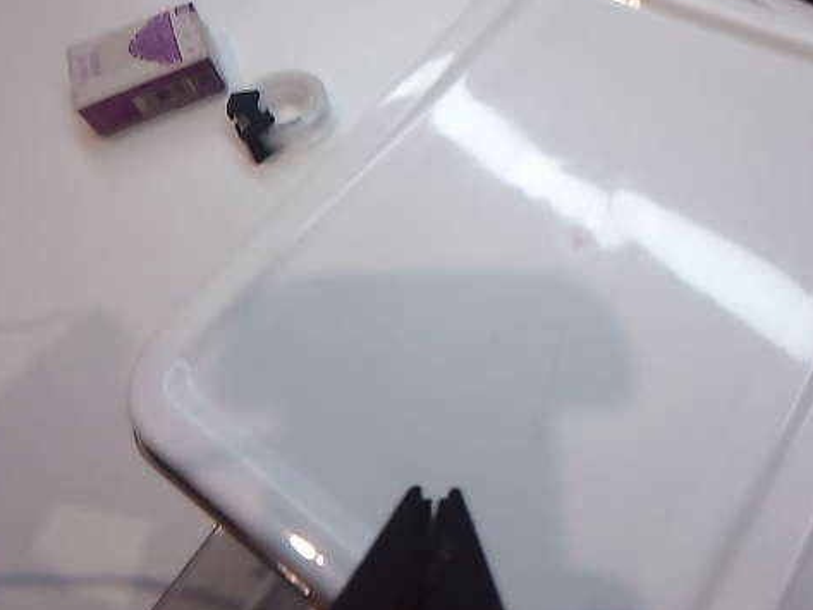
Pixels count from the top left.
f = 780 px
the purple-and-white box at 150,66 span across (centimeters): 5.3
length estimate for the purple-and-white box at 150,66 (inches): 3.0
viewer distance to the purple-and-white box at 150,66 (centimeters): 42.3
